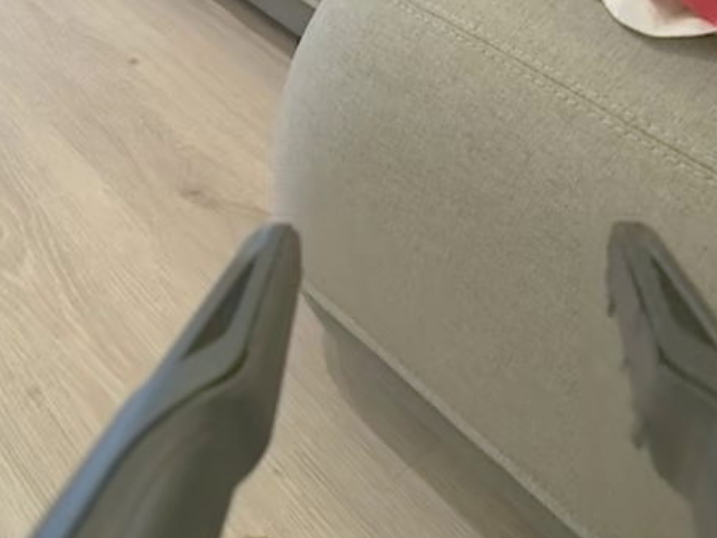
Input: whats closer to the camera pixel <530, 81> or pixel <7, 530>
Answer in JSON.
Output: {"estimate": "pixel <530, 81>"}
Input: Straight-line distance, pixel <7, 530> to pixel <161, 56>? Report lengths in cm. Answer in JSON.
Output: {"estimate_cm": 56}
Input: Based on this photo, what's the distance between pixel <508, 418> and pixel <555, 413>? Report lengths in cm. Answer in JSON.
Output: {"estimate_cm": 4}
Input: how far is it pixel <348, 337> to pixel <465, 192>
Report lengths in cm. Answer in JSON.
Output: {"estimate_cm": 18}
